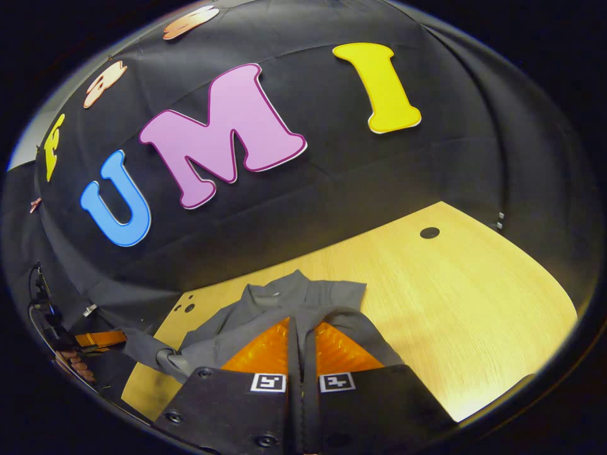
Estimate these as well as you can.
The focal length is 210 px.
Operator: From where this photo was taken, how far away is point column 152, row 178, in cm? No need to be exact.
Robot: 40
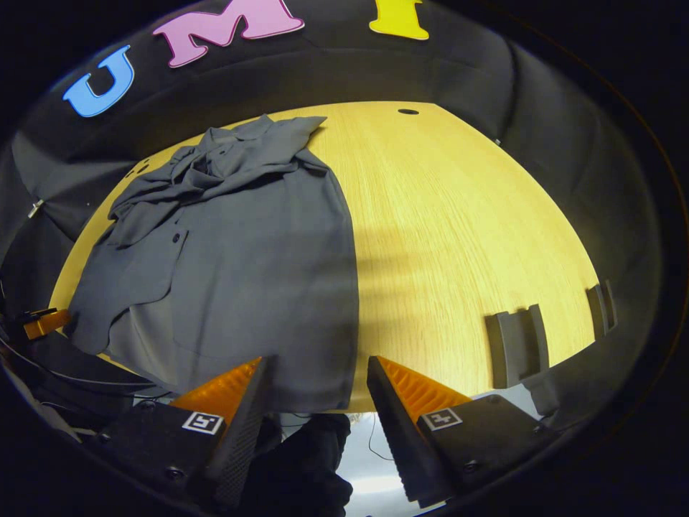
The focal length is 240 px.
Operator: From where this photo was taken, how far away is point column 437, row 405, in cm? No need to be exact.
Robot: 8
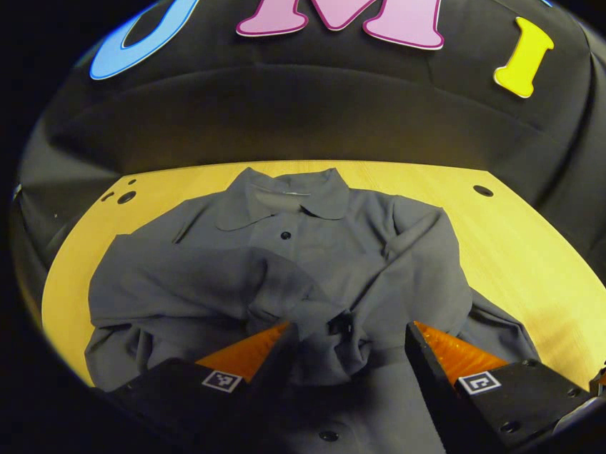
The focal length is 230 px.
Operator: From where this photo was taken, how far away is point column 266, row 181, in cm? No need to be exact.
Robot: 40
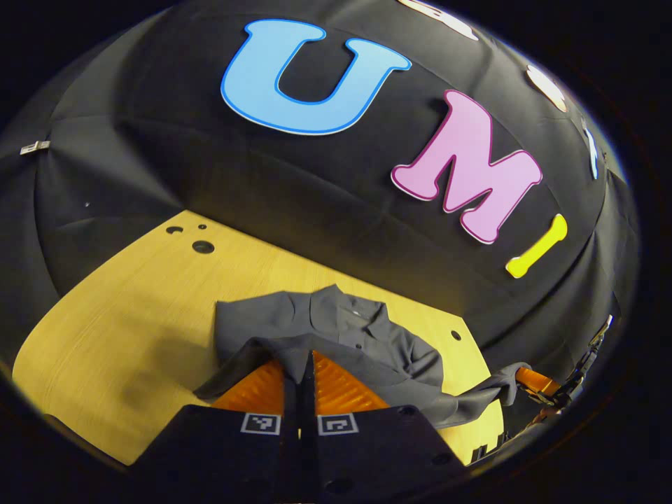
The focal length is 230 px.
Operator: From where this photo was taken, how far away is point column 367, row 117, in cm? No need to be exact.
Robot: 34
